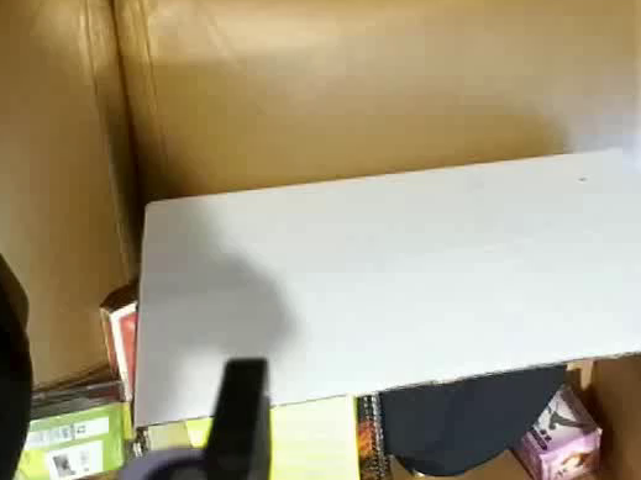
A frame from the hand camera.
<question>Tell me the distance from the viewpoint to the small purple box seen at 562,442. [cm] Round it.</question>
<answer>About 81 cm.</answer>
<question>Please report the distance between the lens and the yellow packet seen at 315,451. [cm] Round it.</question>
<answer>About 75 cm.</answer>
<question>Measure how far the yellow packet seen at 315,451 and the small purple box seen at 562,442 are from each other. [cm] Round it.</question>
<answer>About 23 cm.</answer>
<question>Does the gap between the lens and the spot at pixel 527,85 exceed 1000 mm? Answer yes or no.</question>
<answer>No.</answer>
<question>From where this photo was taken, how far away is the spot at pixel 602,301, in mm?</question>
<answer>About 579 mm.</answer>
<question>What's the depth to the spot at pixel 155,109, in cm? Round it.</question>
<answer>About 72 cm.</answer>
